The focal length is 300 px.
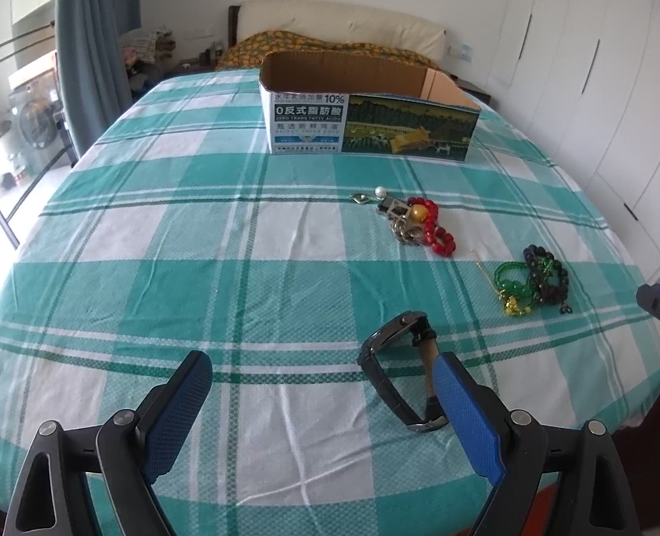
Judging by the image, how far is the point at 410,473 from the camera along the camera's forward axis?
0.139 metres

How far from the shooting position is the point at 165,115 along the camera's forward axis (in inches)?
16.37

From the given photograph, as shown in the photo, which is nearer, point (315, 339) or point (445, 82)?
point (315, 339)

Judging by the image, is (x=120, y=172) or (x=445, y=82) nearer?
(x=120, y=172)

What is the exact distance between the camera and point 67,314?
0.171m

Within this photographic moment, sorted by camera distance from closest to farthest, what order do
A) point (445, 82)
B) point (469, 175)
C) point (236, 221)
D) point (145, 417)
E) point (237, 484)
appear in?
point (145, 417)
point (237, 484)
point (236, 221)
point (469, 175)
point (445, 82)

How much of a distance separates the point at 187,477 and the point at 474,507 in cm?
17.0

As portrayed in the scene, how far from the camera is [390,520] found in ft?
0.393

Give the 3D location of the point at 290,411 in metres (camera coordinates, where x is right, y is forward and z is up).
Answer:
(-0.022, 0.159, -0.083)

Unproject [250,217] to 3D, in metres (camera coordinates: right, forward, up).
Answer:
(-0.072, 0.262, 0.045)

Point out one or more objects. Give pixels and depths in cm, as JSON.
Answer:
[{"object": "black watch", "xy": [401, 372], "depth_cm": 18.3}]

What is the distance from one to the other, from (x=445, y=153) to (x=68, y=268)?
18.19 inches

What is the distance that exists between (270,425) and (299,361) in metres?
0.045

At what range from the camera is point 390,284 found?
23.0 centimetres

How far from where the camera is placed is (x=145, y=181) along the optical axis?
28.7 cm

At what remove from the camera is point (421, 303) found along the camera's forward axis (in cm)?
22.1

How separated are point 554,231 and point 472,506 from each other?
343 millimetres

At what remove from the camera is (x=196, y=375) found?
0.093m
